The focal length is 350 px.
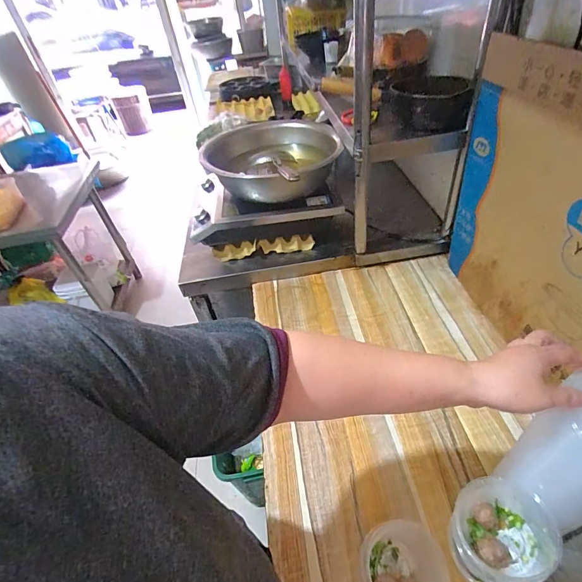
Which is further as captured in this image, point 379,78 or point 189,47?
point 189,47

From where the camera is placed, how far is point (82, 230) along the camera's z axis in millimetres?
1871

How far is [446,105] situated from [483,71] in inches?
3.23

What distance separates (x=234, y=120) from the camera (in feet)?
4.511

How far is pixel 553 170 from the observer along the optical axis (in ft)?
1.860

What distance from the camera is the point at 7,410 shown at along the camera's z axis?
0.590ft

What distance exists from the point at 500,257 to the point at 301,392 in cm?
62.3

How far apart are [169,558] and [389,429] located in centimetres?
51.7

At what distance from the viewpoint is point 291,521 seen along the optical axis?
1.825ft

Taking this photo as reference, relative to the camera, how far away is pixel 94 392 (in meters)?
0.213

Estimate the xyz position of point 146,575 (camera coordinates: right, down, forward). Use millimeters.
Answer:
(-83, 164, 201)

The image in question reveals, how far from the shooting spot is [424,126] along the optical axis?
2.504ft

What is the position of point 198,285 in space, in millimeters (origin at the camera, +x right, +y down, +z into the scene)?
(-247, -13, 964)

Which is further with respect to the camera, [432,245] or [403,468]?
[432,245]

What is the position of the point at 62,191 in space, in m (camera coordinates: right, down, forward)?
(-1.119, -0.484, 1.813)

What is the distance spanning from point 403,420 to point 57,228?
1362 mm

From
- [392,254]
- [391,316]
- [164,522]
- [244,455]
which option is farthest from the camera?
[244,455]

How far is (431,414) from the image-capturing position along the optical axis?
2.193 ft

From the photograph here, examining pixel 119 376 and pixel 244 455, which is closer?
pixel 119 376

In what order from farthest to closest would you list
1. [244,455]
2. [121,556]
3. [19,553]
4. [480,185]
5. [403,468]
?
[244,455], [480,185], [403,468], [121,556], [19,553]

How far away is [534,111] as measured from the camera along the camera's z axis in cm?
56.9

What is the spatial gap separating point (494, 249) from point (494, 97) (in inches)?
11.75

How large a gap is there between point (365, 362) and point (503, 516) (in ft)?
1.039
